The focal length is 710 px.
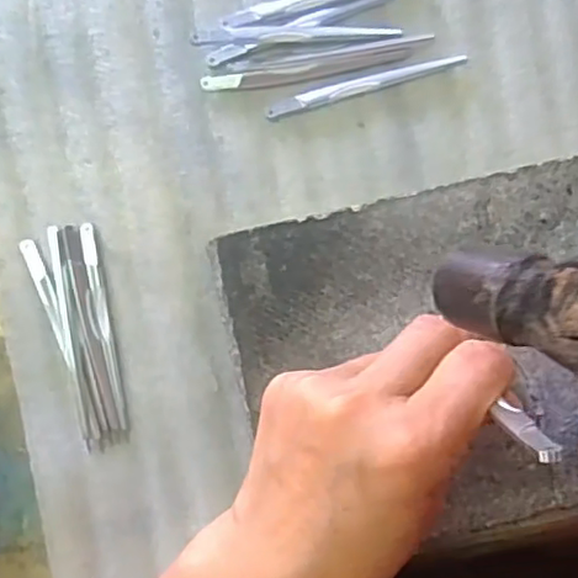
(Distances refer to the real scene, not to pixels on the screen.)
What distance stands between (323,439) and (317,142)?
0.619ft

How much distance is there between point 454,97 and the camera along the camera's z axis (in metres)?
0.366

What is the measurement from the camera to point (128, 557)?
351 millimetres

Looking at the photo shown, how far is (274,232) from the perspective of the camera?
30.8cm

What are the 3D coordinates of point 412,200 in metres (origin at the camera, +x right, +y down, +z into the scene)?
(0.053, -0.037, 0.308)

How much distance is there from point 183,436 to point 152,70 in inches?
7.17

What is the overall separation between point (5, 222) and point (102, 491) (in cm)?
14.2

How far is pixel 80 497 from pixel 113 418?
42 mm

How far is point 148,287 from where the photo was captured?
0.359 m

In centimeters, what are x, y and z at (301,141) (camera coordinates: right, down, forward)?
(0.7, -7.2, 36.4)

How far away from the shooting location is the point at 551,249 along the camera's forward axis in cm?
30.7

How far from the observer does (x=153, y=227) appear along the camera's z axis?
36.0cm

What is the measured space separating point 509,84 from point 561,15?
4.4 cm

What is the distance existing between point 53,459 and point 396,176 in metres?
0.221

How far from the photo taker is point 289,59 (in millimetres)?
365

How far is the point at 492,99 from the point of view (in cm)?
36.7

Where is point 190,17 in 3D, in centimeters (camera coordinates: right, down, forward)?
(-4.7, -13.1, 36.5)

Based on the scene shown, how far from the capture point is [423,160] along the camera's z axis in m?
0.363
